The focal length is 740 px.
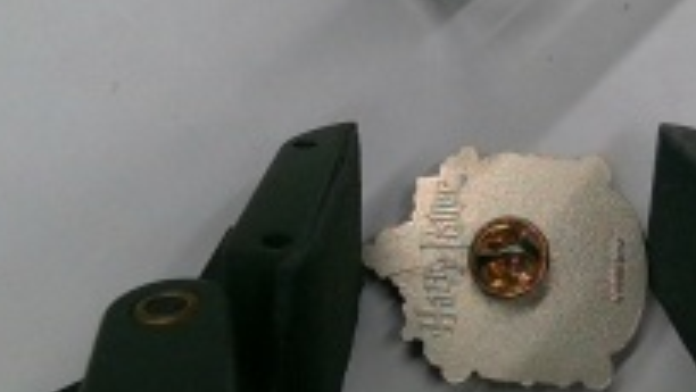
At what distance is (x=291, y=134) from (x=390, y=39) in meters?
0.022

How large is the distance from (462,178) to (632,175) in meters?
0.026

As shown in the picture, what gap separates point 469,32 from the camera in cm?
11.9

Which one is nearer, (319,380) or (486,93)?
(319,380)

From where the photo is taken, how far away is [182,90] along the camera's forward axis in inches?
4.85

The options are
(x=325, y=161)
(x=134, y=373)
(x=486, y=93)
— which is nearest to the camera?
(x=134, y=373)

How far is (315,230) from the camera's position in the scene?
7.8 cm

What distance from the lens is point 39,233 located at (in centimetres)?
11.9

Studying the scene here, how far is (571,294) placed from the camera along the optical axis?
4.04 inches

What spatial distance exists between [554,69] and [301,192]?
5.3cm

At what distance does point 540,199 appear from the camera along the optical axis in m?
0.107

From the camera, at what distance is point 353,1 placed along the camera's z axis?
12.4cm

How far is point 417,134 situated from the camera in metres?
0.115

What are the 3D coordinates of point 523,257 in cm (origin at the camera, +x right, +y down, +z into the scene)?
(2.5, 0.9, 10.3)

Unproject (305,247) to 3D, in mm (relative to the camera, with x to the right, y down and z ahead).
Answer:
(-4, 5, 75)

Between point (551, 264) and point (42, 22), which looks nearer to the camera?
point (551, 264)

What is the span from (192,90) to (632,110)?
0.230 ft

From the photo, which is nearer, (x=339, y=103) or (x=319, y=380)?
(x=319, y=380)

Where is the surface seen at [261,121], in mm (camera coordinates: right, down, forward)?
(-13, -12, 120)

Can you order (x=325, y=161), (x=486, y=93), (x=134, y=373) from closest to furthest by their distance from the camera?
(x=134, y=373), (x=325, y=161), (x=486, y=93)

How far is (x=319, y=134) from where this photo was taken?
0.328 ft

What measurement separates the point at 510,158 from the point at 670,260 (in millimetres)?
29
